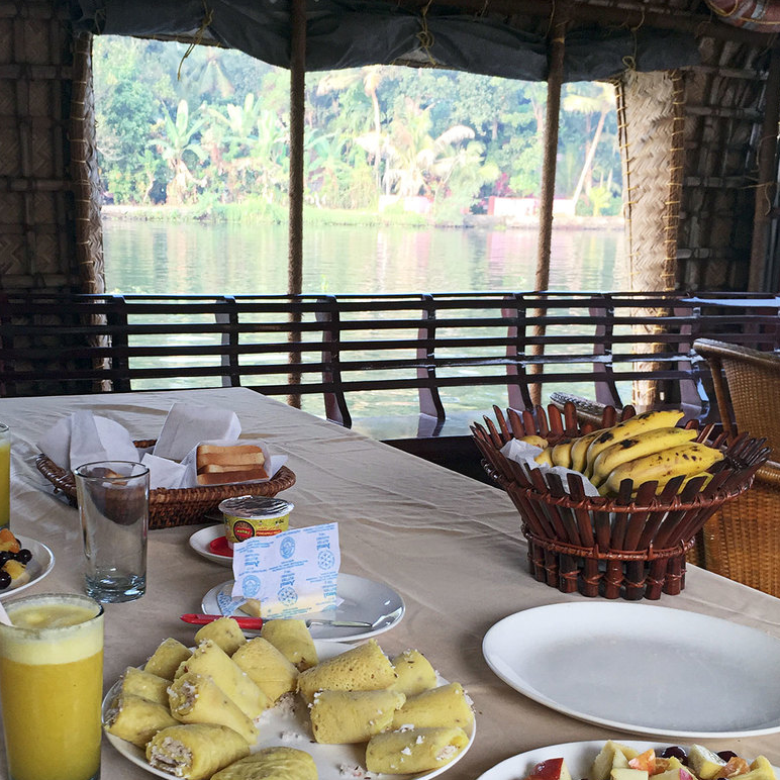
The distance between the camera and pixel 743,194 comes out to 507.2 centimeters.
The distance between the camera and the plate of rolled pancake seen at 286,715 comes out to 96.9 centimeters.
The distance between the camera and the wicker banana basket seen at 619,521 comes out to 117.8 centimeters.
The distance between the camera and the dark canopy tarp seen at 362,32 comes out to 396.2 centimeters.
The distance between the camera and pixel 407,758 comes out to 87.5 centimeters.
